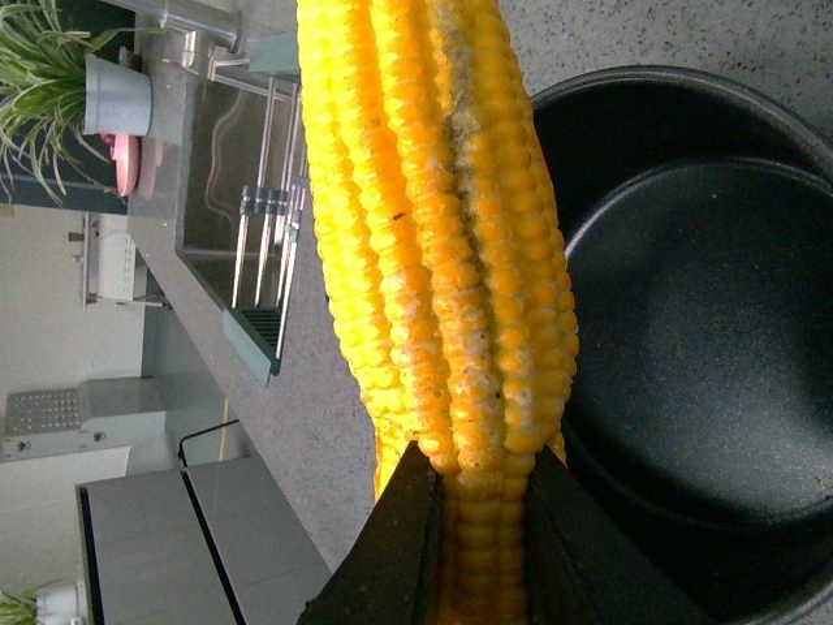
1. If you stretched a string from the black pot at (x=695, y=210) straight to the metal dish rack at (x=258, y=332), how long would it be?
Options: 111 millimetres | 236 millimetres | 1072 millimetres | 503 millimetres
503 millimetres
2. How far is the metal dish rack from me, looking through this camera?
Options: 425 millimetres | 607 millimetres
607 millimetres
